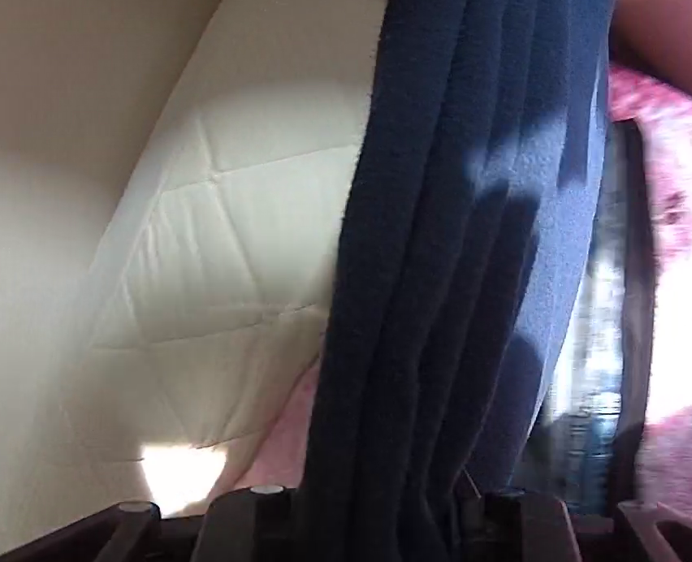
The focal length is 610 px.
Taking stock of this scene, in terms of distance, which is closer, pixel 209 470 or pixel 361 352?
pixel 361 352

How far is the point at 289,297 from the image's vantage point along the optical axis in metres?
0.636

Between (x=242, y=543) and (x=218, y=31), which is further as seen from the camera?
(x=218, y=31)

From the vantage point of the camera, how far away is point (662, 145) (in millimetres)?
421

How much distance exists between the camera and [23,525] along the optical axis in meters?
0.717

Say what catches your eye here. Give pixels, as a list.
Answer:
- navy garment (462, 254)

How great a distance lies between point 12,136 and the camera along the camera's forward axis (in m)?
0.582

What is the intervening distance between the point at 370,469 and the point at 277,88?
0.522 meters

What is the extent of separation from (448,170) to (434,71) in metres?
0.015

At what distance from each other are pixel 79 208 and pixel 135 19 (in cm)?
21.8

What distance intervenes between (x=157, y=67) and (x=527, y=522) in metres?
0.641

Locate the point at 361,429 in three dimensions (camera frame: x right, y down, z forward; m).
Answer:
(0.002, 0.021, 0.085)

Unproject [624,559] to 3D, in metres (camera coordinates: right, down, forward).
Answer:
(0.043, 0.043, 0.079)

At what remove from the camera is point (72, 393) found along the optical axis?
640 millimetres

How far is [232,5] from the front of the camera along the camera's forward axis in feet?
1.727

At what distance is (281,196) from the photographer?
59.5cm

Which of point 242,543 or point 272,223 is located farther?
point 272,223

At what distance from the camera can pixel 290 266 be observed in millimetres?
623
